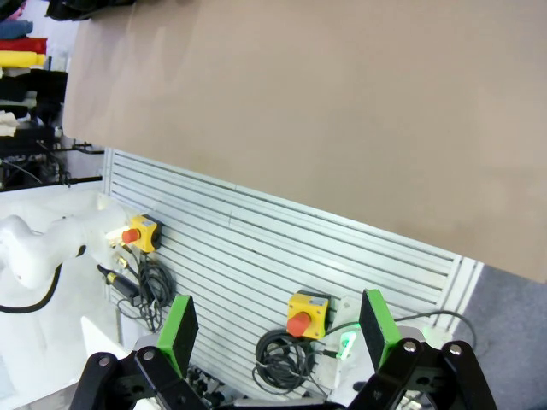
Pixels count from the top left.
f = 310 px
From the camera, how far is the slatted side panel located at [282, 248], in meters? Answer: 0.651 m
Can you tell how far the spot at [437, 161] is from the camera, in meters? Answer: 0.366 m
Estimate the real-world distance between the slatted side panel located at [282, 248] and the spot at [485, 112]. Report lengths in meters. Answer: 0.464 m
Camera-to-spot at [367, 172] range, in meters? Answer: 0.413 m
